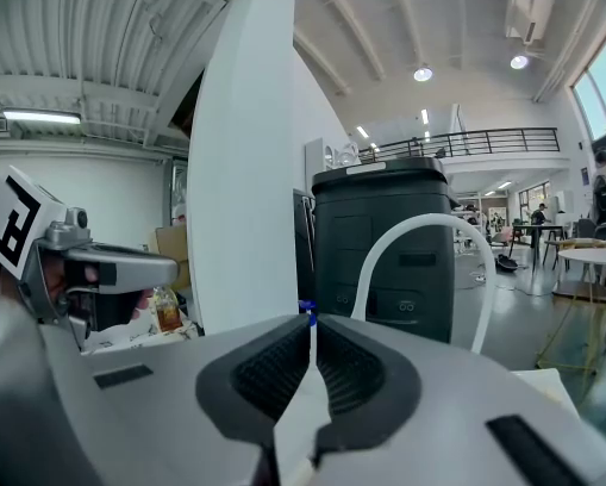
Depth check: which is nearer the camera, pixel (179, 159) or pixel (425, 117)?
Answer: pixel (179, 159)
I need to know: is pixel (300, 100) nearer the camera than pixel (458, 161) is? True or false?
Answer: true
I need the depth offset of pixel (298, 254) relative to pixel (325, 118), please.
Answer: approx. -1.51 m
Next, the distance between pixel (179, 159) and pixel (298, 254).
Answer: approx. 1.95 m
